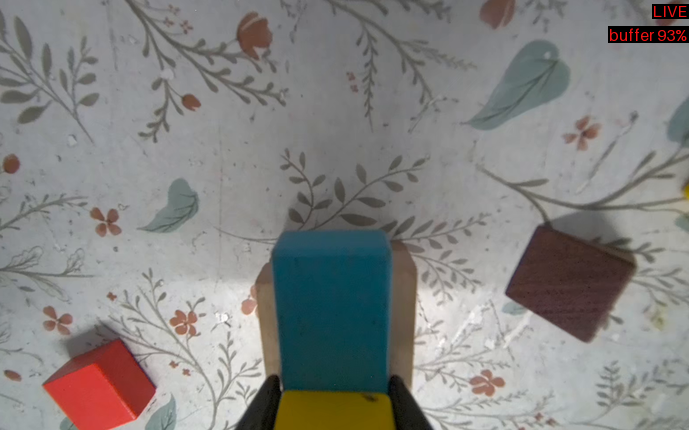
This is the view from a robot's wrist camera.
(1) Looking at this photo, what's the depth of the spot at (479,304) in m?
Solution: 0.12 metres.
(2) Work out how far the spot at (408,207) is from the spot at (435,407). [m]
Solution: 0.09 metres.
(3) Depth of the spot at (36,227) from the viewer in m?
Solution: 0.12 metres.
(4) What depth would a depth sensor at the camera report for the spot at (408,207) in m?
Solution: 0.11 metres.
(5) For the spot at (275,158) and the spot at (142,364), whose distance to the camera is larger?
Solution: The spot at (142,364).
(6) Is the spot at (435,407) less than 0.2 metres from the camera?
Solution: Yes.
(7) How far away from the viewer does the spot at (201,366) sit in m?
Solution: 0.13 metres.
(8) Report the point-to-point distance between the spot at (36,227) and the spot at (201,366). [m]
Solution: 0.09 metres.
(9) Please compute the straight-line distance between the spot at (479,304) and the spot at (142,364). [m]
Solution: 0.15 metres.
